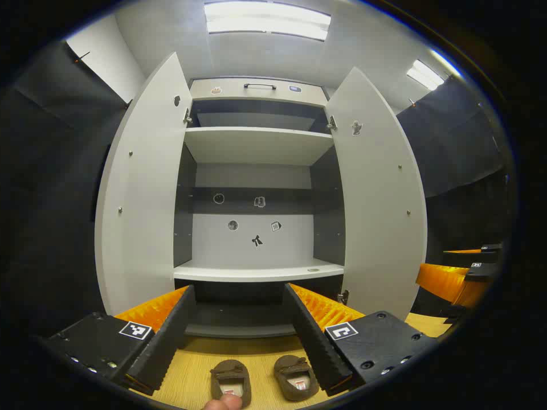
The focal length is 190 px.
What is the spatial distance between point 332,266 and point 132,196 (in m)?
0.56

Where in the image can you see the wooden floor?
[247, 350]

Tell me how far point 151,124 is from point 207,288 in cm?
66.3

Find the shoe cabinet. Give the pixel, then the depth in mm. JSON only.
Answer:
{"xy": [256, 171], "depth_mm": 734}

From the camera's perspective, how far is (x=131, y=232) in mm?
214

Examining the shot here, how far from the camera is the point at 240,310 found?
1.948ft

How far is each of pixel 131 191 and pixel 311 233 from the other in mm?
672

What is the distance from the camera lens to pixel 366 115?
37.0cm

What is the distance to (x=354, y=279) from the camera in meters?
0.43

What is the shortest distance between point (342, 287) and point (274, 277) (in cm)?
23.5

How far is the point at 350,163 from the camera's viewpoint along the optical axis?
486 mm

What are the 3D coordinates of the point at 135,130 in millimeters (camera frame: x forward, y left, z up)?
(201, 209, 136)

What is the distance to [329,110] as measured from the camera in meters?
0.56

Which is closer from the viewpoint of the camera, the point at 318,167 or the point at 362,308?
the point at 362,308

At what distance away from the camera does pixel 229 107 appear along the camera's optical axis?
0.59 metres

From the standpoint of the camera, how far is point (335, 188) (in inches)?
22.75

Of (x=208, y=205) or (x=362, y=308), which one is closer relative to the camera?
(x=362, y=308)

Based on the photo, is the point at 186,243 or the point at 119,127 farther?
the point at 186,243

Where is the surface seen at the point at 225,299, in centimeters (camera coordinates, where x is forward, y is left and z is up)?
(62.8, 18.1, -43.9)
